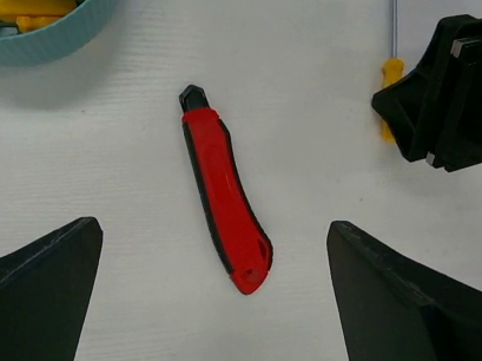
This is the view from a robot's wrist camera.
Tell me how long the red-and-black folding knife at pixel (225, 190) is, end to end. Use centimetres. roughly 15.7 cm
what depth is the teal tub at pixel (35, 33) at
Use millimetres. roughly 240 mm
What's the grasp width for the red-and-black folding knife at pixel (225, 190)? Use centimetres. roughly 3.1 cm
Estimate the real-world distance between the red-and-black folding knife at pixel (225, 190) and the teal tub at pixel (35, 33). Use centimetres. roughly 16.2 cm
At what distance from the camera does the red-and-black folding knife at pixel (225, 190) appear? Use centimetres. roughly 33.7 cm
